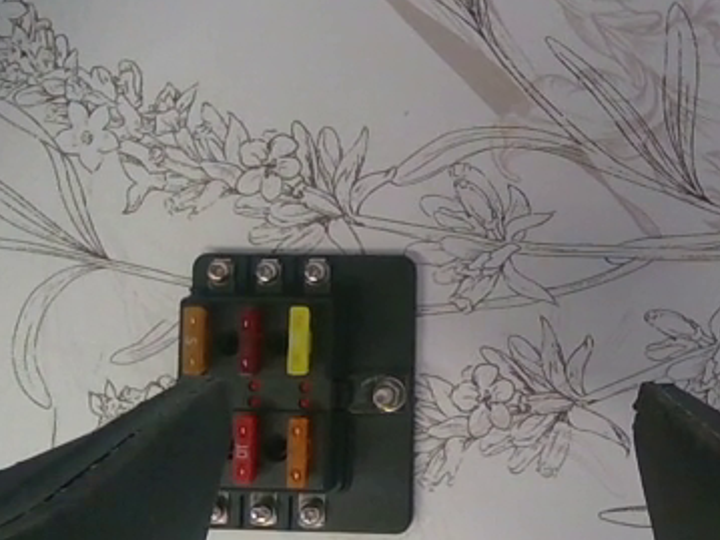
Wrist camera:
The red fuse at pixel (247, 424) lies ahead of the gripper tips, along the gripper axis, by 34 mm.
Centering the tool tip on the red fuse at pixel (247, 424) calls for a sideways translation of 49 mm left.
Ignoring sideways offset, the yellow fuse at pixel (301, 318) is ahead of the fingertips along the gripper's pointing direction by 57 mm.
The lateral offset of the yellow fuse at pixel (301, 318) from the gripper fingertips is 34 mm left.
